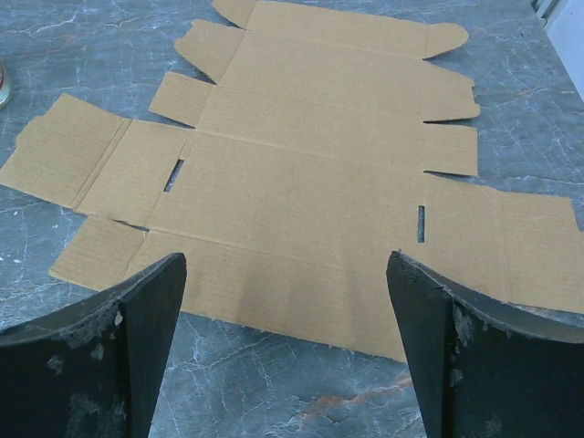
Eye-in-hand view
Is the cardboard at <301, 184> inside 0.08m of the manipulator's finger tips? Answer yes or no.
no
